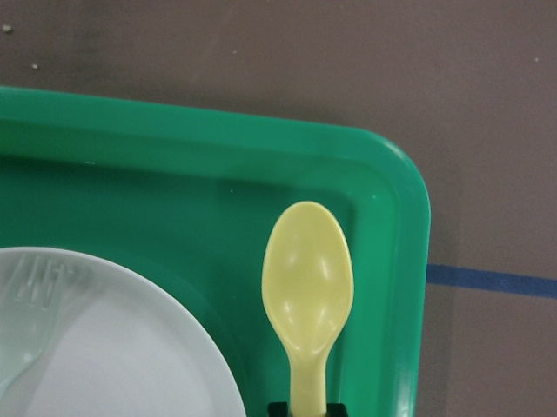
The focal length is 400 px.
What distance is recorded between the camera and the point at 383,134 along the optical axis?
206mm

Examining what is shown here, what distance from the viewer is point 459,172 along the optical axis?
20.8 centimetres

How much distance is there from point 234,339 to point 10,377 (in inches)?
4.01

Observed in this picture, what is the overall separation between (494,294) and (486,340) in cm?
2.4

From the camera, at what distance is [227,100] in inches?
7.91

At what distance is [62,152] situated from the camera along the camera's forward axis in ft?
0.614

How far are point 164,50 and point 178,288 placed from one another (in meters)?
0.117

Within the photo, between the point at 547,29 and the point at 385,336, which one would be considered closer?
the point at 385,336

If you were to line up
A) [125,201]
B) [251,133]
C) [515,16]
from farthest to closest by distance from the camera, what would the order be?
[515,16]
[125,201]
[251,133]

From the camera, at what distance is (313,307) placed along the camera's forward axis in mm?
158

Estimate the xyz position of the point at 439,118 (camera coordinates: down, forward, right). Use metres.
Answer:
(-0.048, 0.209, 0.083)

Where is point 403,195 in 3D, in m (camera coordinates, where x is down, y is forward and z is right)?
(-0.007, 0.175, 0.054)

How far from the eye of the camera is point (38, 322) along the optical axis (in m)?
0.182

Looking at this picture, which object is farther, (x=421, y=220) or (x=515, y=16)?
(x=515, y=16)

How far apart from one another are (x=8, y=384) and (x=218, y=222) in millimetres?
119

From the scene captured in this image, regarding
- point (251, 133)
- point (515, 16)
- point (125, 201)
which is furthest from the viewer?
point (515, 16)

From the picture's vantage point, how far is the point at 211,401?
0.186 metres

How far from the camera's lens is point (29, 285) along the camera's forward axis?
0.179m

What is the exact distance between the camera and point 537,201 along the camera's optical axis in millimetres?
210

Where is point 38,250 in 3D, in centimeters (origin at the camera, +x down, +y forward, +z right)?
(1.7, 17.1, -10.1)

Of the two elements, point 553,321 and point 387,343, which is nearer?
point 387,343

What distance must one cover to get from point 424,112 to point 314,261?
103 millimetres
